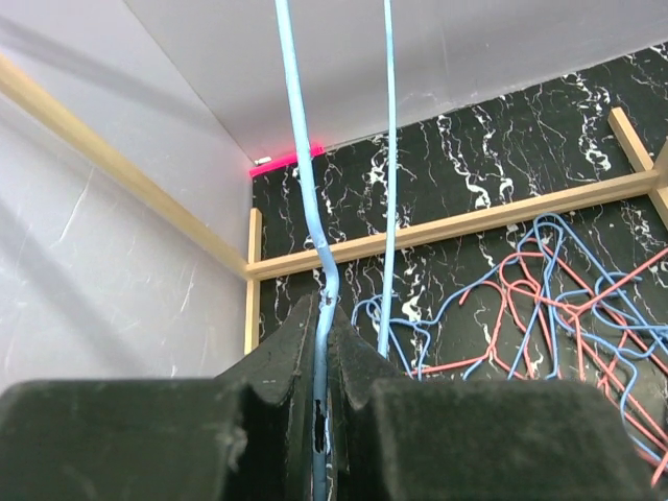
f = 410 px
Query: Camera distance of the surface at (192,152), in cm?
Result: approx. 64.7cm
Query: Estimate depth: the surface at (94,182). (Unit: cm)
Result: approx. 44.4cm
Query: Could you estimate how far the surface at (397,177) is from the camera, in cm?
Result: approx. 69.6cm
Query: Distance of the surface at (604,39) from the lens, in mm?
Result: approx. 632mm
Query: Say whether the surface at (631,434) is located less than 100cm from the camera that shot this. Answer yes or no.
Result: yes
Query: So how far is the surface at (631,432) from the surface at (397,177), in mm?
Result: approx. 463mm
